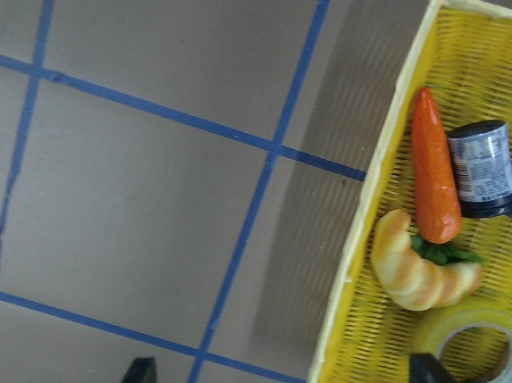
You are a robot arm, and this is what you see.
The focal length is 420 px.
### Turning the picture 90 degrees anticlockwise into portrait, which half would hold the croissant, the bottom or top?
top

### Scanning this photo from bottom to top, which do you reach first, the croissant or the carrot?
the croissant

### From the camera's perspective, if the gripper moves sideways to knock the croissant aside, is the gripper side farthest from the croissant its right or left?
left

